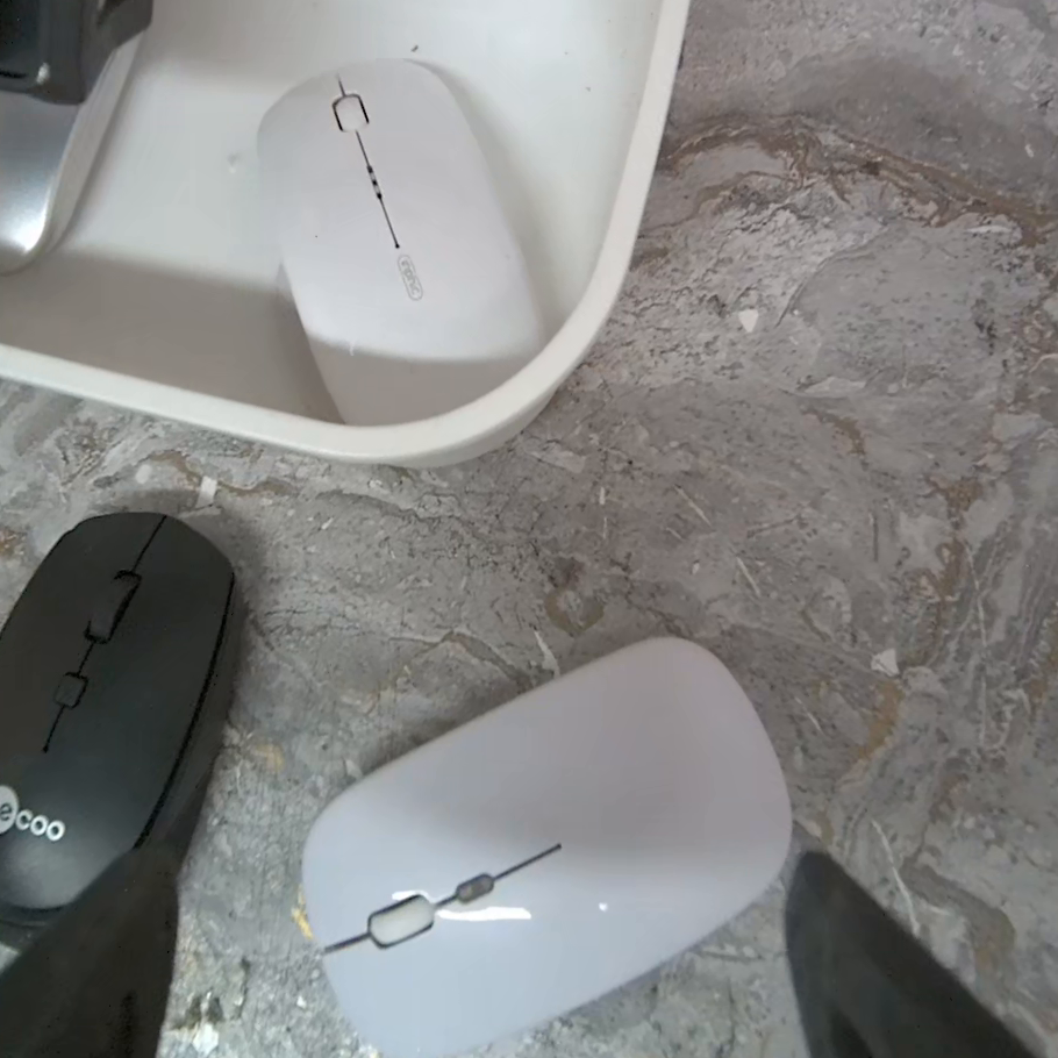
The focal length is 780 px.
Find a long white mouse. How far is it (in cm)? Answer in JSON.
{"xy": [380, 208], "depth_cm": 19.7}
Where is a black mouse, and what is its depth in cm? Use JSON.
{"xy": [78, 765], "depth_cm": 17.6}
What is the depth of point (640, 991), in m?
0.181
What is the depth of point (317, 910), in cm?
17.8
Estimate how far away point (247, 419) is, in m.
0.148
